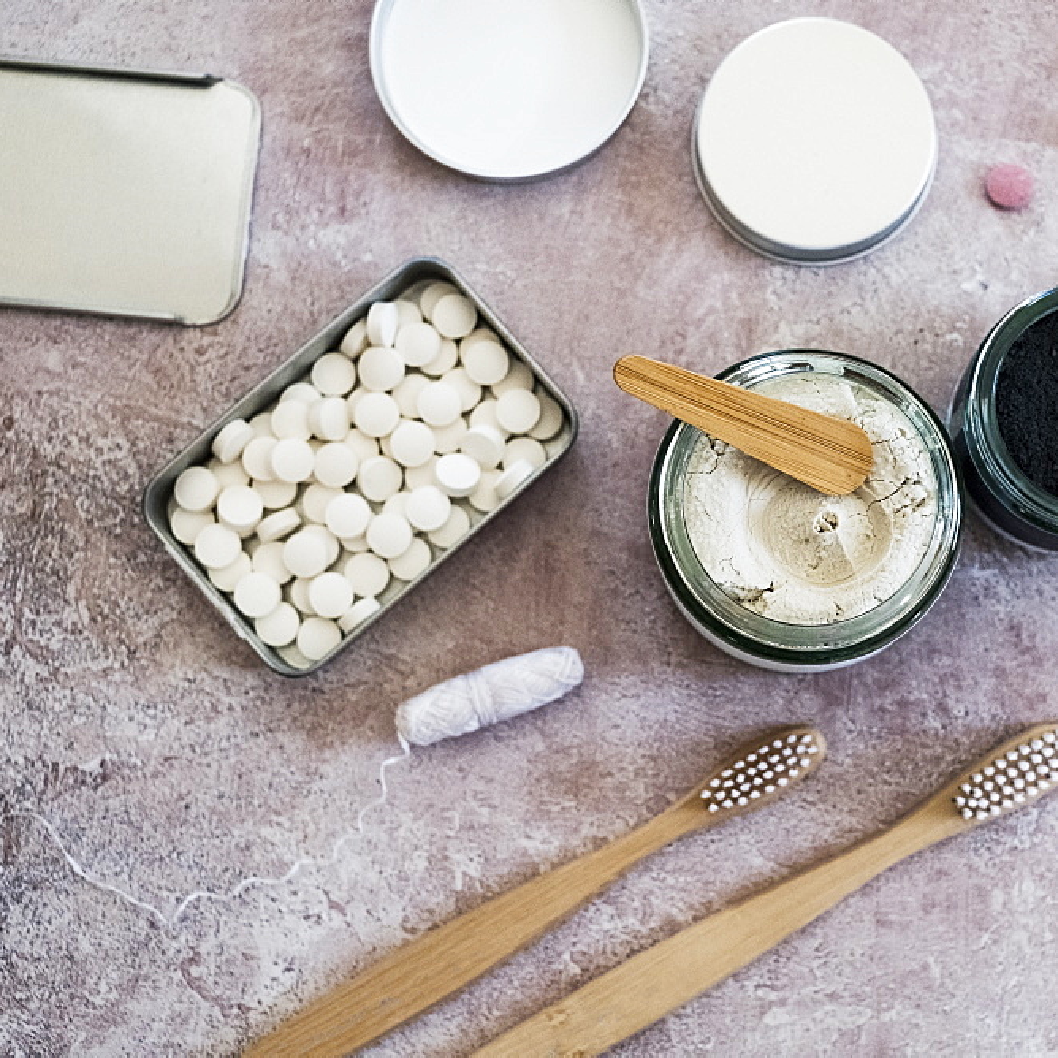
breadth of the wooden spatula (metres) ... 0.011
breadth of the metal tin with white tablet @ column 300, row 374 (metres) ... 0.054
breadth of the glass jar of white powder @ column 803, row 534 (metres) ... 0.064
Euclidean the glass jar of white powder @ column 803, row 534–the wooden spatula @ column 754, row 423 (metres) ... 0.026
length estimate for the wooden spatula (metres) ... 0.053
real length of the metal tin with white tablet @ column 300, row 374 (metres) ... 0.086
